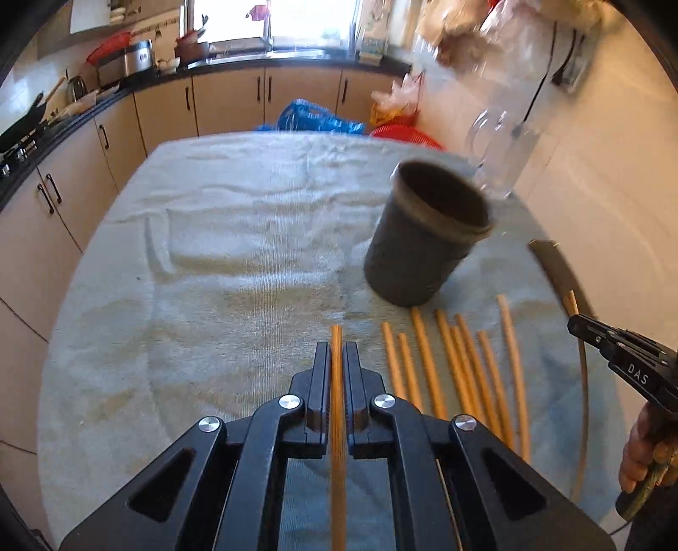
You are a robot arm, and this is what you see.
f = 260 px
How far does pixel x=385, y=477 lie from the point of view of this shot? -> ~5.5 inches
From the camera, how far is pixel x=545, y=178? -> ~17.6 inches
Which one is deeper in the image, pixel x=257, y=318 or pixel x=435, y=219? -> pixel x=257, y=318
the depth at pixel x=317, y=98? -> ~42.3 inches
Tell me the distance between pixel x=317, y=98 and pixel x=257, y=318. -> ~50.9 inches
If I drew a straight line from pixel x=261, y=205 to pixel x=385, y=477, how long would it be? -> ~11.3 inches
